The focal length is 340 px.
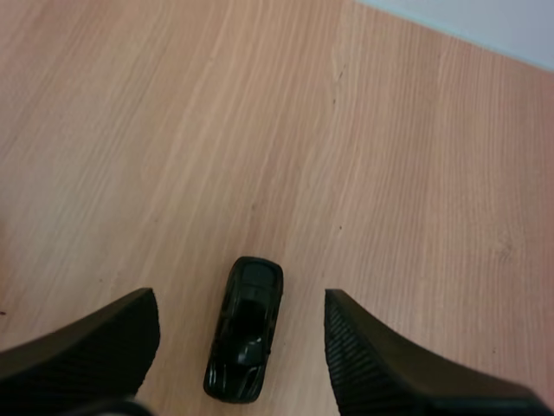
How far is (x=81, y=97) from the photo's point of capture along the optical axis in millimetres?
195

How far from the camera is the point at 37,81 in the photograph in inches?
7.60

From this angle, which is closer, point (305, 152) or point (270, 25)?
point (305, 152)

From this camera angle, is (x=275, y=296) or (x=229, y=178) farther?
(x=229, y=178)

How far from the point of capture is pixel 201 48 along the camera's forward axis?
21.9 cm

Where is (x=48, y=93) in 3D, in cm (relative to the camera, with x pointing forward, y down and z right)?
(19.2, -6.8, -13.4)

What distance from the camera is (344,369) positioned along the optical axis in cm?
9.3

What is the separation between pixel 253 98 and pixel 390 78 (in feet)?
0.339

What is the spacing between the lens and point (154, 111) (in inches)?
7.89

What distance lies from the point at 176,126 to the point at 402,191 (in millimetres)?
147

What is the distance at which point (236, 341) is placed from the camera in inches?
6.07

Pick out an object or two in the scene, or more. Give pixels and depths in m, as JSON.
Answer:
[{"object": "black toy car", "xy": [245, 334], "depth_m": 0.155}]

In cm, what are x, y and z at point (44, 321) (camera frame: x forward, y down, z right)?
(16.0, 5.3, -11.3)

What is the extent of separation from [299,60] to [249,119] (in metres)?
0.060

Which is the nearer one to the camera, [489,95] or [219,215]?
[219,215]

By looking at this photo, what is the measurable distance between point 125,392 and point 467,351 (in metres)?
0.184

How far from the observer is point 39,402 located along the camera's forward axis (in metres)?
0.064

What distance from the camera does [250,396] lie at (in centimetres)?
15.4
